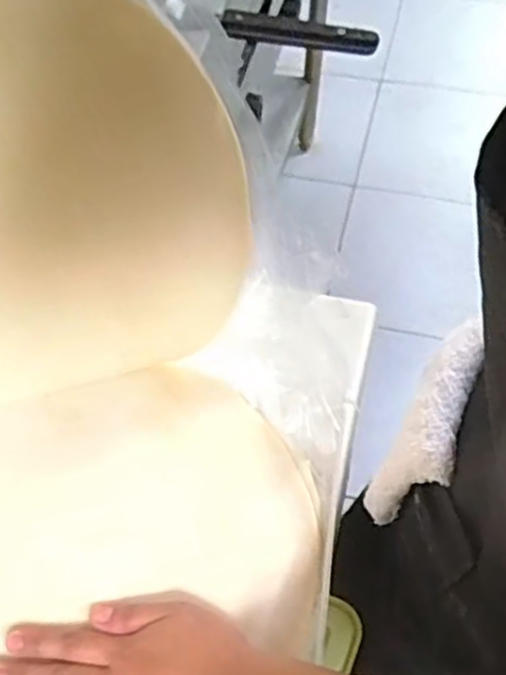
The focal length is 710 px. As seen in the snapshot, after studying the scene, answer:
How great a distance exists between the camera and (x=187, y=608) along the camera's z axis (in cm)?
41.4

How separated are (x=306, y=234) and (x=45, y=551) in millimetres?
1497

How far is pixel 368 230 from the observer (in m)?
1.916

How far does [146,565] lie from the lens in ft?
1.498

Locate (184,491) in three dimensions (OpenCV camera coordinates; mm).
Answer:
(-47, 107, 477)

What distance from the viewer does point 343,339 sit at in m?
0.611

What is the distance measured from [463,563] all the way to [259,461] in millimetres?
164

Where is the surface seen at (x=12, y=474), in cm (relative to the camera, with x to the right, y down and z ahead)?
(-16.2, 9.3, 46.1)

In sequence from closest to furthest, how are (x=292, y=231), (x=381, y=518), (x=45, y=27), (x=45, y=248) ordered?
(x=45, y=27)
(x=45, y=248)
(x=381, y=518)
(x=292, y=231)

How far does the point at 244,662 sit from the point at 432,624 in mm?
112

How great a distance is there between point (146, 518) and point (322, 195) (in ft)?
5.030

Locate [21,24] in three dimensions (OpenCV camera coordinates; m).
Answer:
(-0.101, -0.131, 0.330)

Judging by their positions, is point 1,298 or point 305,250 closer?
point 1,298

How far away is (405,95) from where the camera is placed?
2116mm

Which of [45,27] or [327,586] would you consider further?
[327,586]

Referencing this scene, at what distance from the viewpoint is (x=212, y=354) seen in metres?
0.491

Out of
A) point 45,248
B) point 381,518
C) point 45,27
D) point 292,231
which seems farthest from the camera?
point 292,231

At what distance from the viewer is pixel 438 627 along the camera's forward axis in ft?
1.281

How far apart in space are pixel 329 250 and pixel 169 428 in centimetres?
144.1

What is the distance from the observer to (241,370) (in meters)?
0.492

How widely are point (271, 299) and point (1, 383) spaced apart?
7.34 inches

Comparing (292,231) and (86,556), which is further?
(292,231)

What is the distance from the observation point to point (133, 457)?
1.577ft
